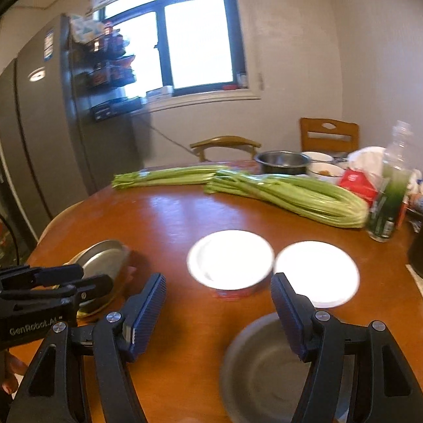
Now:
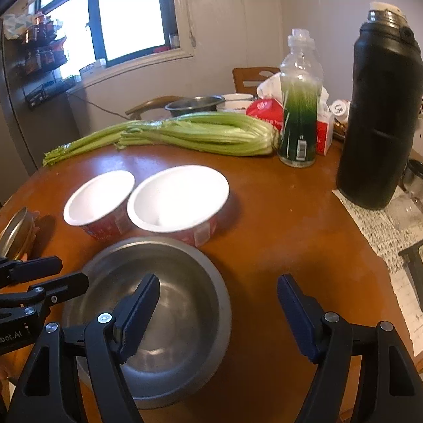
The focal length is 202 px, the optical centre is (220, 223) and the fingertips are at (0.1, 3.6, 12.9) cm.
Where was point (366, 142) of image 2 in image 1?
out of view
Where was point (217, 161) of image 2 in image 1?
[317, 229]
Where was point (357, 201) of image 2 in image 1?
out of view
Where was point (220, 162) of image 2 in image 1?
[320, 231]
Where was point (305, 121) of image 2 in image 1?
[396, 205]
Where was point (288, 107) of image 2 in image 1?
[387, 192]
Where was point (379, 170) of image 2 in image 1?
out of view
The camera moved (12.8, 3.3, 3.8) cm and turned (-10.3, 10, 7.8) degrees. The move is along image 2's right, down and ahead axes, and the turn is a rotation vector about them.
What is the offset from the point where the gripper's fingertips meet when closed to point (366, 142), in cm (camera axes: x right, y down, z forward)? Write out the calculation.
Same point in image 1: out of view, so can't triangulate
Estimated depth ≈ 18.9 cm
Right of the camera ≈ 18.3 cm
Down from the camera ≈ -10.1 cm
From the fingertips = (right, down, depth) - fingertips = (18.3, -10.1, 18.9) - (0.1, 3.6, 12.9) = (18.2, -13.7, 6.0) cm
Between the fingers? no
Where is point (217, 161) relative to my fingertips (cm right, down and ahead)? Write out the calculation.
Same point in image 1: (317, 229)
Lens distortion: too large to triangulate
Estimated depth ≈ 35.3 cm
Right of the camera ≈ -0.6 cm
Down from the camera ≈ -11.2 cm
From the fingertips = (right, down, depth) - fingertips = (-0.6, -11.2, 35.3) - (0.1, 3.6, 12.9) = (-0.7, -14.8, 22.4) cm
Between the fingers? no
